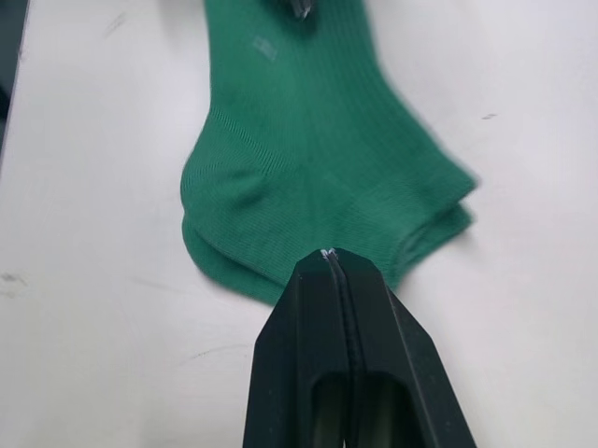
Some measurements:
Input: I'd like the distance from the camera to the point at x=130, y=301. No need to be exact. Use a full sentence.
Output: Looking through the camera, the point at x=130, y=301 is about 5 in away.
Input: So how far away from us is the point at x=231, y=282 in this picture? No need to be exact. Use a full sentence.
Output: Measured from the camera, the point at x=231, y=282 is 5 in away.
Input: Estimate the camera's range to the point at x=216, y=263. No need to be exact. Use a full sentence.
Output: The distance between the lens and the point at x=216, y=263 is 5 in.
